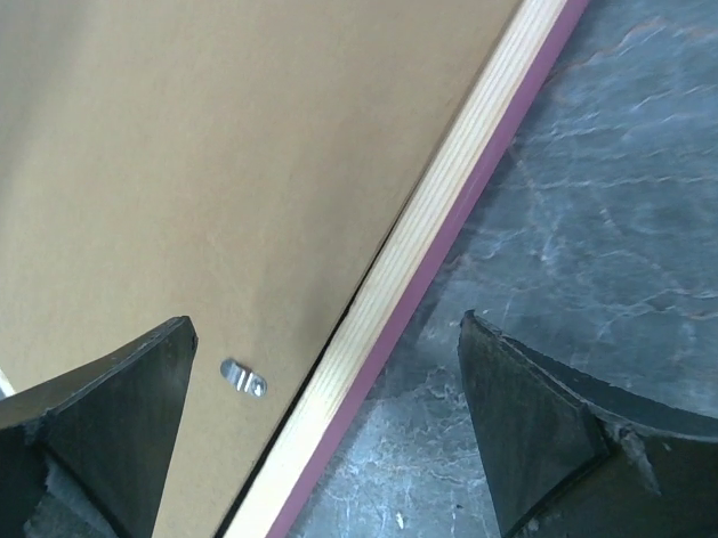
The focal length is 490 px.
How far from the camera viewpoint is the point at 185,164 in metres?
0.225

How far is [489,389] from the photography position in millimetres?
122

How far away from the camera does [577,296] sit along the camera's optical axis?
164 mm

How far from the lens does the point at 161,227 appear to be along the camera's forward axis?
0.740ft

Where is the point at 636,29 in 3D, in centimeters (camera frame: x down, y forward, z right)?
(-7.9, 16.7, 9.1)

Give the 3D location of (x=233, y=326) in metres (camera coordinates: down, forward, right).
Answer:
(0.023, 0.198, -0.051)

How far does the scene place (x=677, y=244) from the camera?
0.154 meters

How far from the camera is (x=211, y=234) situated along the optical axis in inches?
8.29

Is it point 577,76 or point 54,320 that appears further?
point 54,320

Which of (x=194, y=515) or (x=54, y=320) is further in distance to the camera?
(x=54, y=320)

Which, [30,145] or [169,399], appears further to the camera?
[30,145]

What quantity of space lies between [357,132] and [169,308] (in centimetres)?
11.2

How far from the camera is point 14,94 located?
1.015ft

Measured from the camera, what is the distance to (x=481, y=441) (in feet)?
0.426

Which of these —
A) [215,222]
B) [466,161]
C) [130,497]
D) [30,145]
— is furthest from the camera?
[30,145]

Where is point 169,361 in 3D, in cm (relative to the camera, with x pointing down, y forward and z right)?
(2.4, 12.3, -4.8)

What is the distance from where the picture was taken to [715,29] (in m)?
0.157

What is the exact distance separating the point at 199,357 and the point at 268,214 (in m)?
0.067

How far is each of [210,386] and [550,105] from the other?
0.167 meters

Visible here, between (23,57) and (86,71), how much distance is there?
77mm

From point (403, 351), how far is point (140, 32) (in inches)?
8.61

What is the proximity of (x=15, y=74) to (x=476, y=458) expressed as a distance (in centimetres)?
36.0

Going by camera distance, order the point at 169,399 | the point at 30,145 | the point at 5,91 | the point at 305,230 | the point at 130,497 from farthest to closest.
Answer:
the point at 5,91, the point at 30,145, the point at 305,230, the point at 169,399, the point at 130,497
